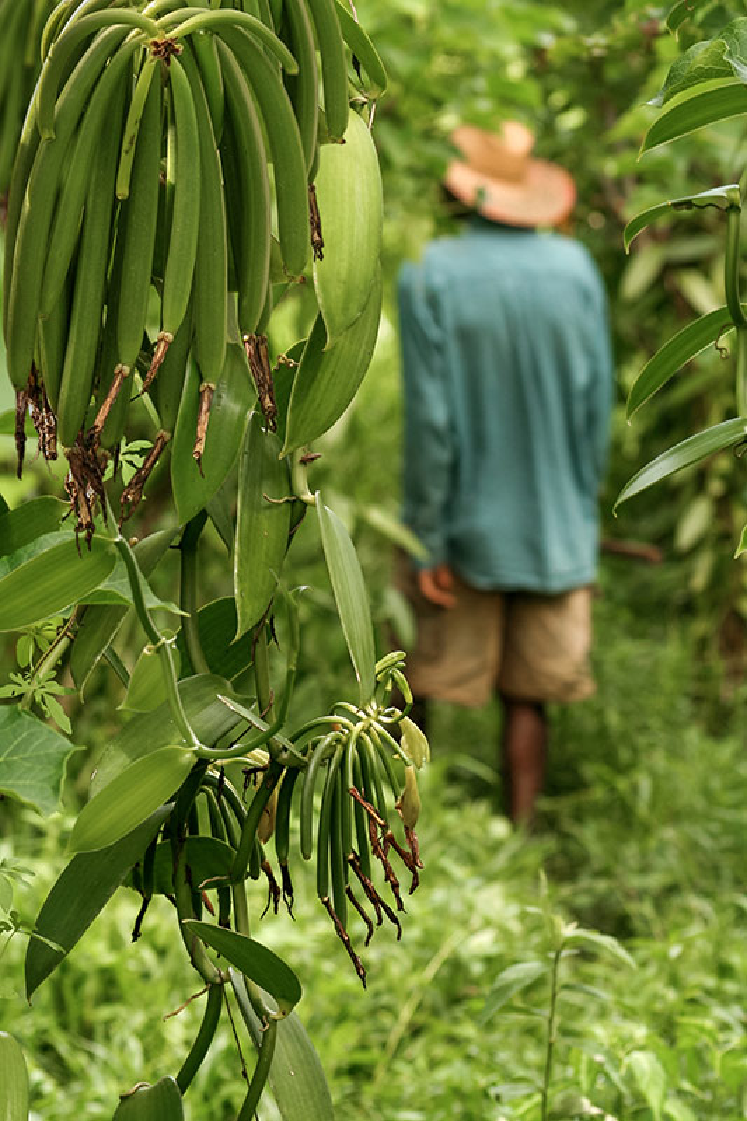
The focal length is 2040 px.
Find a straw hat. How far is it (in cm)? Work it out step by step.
Pixel: (508, 177)
Endpoints: (450, 138), (569, 212)
Size in pixels = √((569 - 450)² + (212 - 138)²) = 140 px
Real size ≈ 32.7 cm
Depth = focal length · real size / size in pixels = 2040 · 32.7 / 140 = 476.5 cm
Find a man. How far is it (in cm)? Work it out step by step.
Pixel: (506, 447)
Endpoints: (506, 128), (517, 817)
Size in pixels = √((517 - 506)² + (817 - 128)²) = 689 px
Real size ≈ 161.4 cm
Depth = focal length · real size / size in pixels = 2040 · 161.4 / 689 = 477.9 cm
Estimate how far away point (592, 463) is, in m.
4.92
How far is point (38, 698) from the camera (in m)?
1.98
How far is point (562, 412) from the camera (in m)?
4.79
